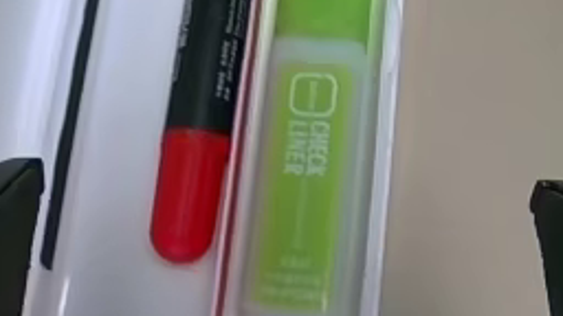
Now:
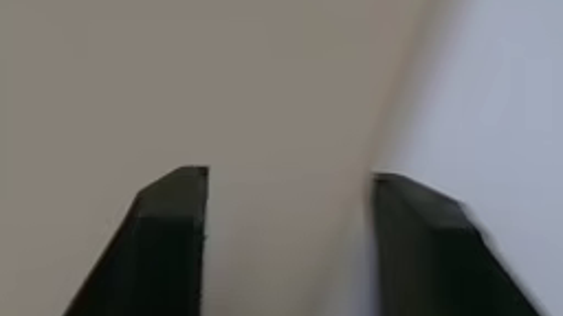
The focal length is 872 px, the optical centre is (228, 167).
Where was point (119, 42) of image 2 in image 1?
out of view
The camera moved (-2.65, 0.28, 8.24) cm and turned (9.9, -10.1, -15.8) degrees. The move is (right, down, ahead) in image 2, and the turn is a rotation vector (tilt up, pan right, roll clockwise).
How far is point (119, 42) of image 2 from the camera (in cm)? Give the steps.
Match in image 1: out of view, so can't triangulate
Depth by eye ≈ 20.9 cm
